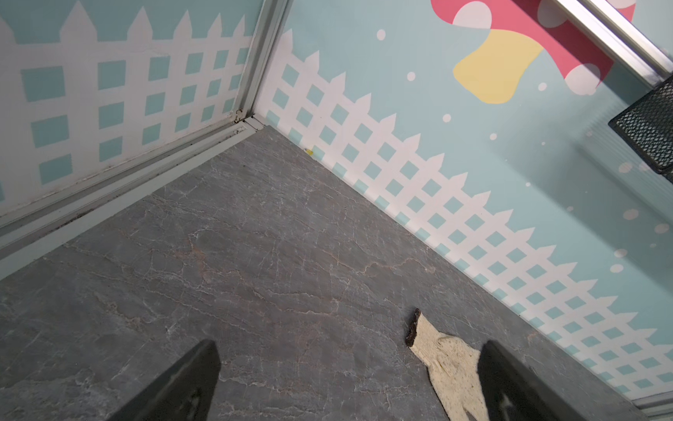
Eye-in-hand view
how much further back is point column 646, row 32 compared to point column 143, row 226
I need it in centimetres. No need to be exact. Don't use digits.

five centimetres

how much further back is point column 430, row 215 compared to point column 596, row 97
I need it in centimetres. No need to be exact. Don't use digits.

eighteen centimetres

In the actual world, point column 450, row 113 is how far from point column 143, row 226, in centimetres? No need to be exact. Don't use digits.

forty-nine centimetres

